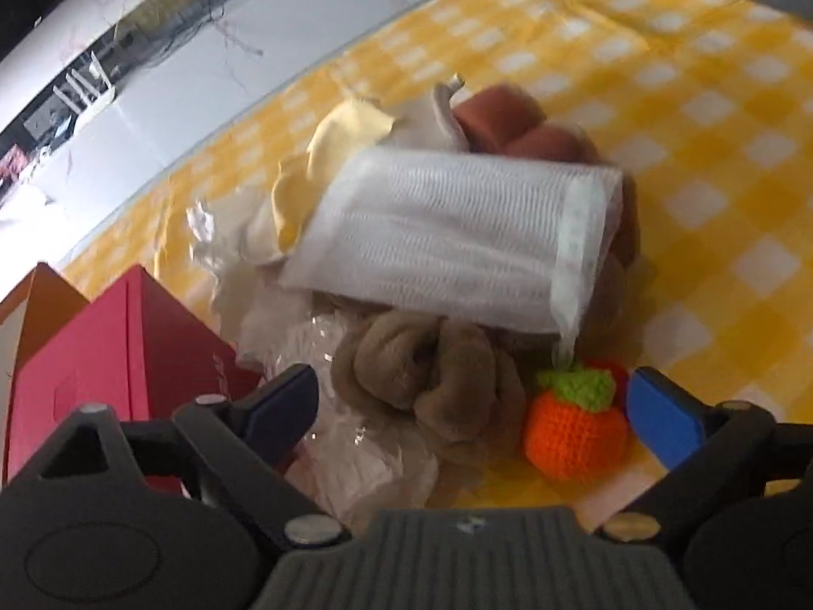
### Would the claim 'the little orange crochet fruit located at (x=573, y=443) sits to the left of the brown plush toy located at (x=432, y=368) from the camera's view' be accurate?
no

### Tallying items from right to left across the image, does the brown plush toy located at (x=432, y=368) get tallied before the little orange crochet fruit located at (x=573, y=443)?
no

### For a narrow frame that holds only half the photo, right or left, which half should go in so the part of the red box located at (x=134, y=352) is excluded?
right

